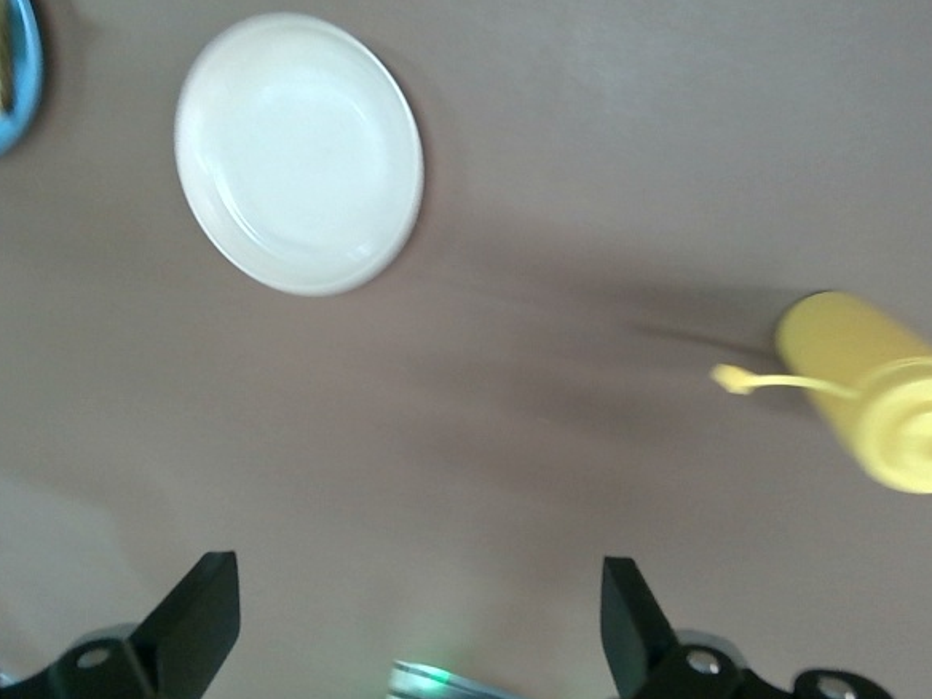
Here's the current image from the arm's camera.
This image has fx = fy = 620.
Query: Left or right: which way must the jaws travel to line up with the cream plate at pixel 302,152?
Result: Left, that's it.
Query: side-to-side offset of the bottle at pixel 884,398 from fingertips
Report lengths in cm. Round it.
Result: About 21 centimetres to the right.
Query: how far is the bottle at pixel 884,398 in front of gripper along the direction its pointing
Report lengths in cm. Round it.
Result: 13 centimetres in the pointing direction.
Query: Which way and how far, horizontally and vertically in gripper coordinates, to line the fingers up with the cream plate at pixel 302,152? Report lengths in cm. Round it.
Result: It's 11 centimetres to the left and 17 centimetres up in the gripper's frame.
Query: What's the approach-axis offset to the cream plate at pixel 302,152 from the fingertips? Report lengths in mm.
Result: Approx. 339 millimetres.
